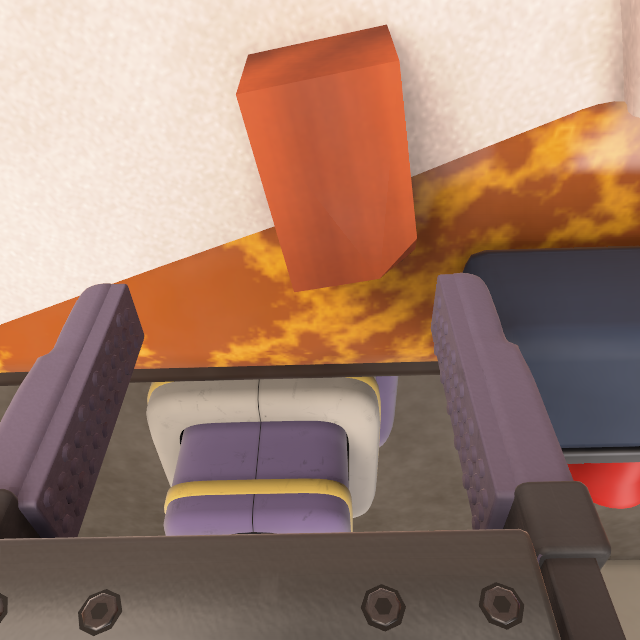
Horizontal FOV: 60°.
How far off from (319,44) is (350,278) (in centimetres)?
6.3

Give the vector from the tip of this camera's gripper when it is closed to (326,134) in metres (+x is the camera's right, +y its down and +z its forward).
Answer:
(0.010, -0.042, 0.006)

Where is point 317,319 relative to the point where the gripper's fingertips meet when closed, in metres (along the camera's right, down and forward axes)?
(0.007, 0.003, 0.087)

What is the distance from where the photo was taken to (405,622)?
0.060 meters

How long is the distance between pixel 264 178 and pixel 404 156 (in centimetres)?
3.6

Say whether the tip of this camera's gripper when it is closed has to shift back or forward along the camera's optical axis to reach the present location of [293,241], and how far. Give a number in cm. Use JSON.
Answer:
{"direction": "forward", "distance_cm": 2.6}

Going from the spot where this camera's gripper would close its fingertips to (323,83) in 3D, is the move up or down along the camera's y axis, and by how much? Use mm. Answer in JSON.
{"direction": "up", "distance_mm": 51}

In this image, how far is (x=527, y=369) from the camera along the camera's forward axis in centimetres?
10.1

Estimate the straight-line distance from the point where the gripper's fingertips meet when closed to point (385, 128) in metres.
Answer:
0.050

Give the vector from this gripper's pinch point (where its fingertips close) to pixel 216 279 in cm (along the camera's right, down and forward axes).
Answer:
(-3.0, -1.2, 7.4)

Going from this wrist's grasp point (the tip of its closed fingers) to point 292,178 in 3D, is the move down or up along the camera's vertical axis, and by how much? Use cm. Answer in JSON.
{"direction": "up", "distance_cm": 3.3}

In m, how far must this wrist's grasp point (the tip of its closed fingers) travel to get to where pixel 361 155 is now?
0.043

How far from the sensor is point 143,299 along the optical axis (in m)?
0.210

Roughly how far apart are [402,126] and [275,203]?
1.50 inches

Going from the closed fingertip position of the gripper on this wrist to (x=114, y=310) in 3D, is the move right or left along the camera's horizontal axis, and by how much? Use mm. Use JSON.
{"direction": "left", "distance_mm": 35}

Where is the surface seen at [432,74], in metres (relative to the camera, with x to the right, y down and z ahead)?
(0.031, -0.068, 0.155)

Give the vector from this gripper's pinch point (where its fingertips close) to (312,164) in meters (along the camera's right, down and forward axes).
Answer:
(0.006, -0.036, 0.011)

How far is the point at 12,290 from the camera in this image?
206 millimetres

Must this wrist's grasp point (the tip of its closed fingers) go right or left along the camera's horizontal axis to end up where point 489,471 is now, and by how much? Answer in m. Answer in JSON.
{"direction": "right", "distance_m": 0.035}

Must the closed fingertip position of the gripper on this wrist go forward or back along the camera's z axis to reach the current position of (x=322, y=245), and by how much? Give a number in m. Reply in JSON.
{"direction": "forward", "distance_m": 0.027}
